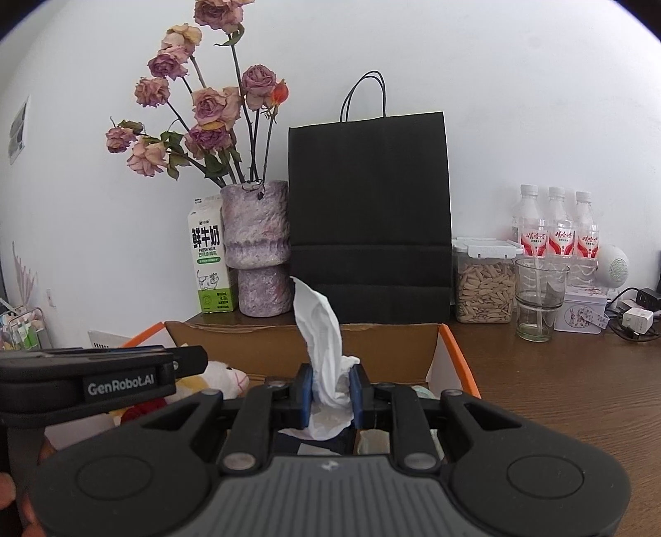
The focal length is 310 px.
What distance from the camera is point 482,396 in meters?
0.28

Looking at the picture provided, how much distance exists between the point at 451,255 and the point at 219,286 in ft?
1.40

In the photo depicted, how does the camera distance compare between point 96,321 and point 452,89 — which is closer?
point 452,89

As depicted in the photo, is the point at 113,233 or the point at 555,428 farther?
the point at 113,233

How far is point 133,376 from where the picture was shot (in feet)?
0.31

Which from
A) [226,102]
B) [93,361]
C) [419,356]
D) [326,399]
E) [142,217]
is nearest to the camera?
[93,361]

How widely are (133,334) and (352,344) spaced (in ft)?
2.85

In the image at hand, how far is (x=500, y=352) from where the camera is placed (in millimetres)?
357

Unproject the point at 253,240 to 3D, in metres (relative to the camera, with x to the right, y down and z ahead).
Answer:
(-0.130, -0.097, 0.495)

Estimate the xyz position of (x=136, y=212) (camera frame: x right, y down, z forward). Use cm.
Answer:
(-54.1, -23.9, 70.7)

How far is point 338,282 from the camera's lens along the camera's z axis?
1.597 ft

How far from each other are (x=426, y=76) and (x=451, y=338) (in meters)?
0.49

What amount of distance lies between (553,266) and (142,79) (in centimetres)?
76.7

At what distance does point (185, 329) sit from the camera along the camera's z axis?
0.34m

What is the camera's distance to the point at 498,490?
0.04 meters

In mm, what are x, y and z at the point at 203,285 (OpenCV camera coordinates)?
(-255, -27, 578)

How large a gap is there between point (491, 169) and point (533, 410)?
0.42 m

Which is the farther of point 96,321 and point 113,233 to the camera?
point 96,321

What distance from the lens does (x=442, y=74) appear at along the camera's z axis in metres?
0.43

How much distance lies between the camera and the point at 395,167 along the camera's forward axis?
0.41 m

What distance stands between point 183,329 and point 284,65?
548 millimetres

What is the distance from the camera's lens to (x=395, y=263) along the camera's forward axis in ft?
1.49

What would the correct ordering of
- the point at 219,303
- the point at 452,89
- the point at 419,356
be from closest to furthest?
the point at 419,356 → the point at 452,89 → the point at 219,303
